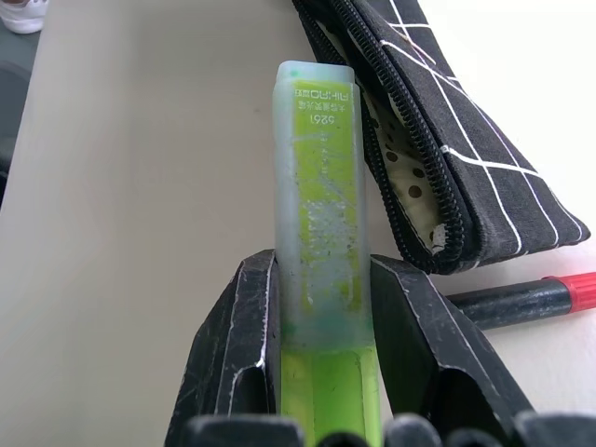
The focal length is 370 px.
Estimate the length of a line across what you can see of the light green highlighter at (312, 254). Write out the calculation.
True size: about 2.4 cm
Opposite edges: (277, 256), (368, 252)
Size in the image = sqrt((368 - 277)^2 + (256 - 252)^2) = 91 px
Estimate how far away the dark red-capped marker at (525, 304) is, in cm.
15.6
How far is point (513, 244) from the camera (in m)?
0.11
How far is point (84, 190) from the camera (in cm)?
15.8
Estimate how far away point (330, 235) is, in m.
0.09
